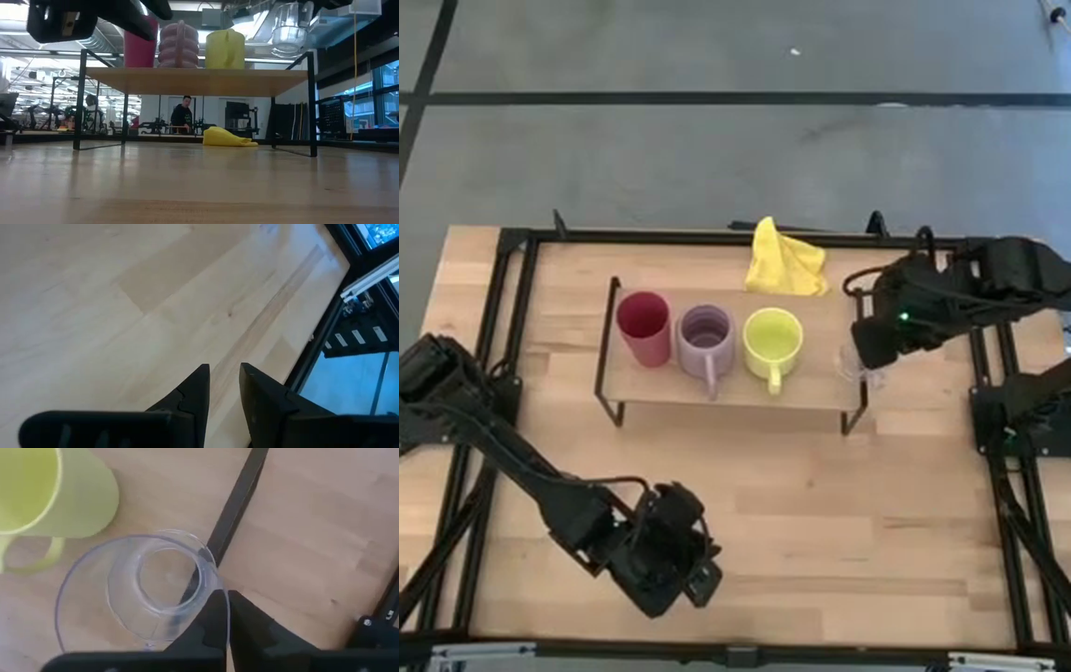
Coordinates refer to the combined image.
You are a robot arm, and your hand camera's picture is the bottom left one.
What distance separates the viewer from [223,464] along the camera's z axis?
0.227 m

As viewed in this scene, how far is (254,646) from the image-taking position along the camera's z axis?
0.217 feet

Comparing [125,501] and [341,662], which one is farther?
[125,501]

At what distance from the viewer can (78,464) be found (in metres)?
0.179

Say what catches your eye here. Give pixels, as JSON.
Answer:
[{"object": "yellow-green mug", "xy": [56, 484]}]

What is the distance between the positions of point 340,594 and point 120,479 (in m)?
0.342

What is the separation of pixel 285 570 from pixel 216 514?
18.6 centimetres

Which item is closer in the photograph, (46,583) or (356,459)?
(356,459)

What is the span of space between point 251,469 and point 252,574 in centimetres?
20.5

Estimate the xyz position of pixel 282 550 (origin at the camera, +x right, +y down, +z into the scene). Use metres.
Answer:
(0.129, -0.015, 0.362)

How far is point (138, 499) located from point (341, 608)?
32.9cm

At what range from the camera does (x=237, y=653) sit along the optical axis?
8.5 cm

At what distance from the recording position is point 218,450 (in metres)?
0.228

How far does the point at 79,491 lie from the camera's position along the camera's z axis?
18.1 centimetres

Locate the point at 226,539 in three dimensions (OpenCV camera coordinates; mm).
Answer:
(23, -18, 203)

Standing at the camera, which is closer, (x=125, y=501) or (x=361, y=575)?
(x=125, y=501)

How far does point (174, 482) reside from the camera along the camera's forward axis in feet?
0.775

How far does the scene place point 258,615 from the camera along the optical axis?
0.256ft
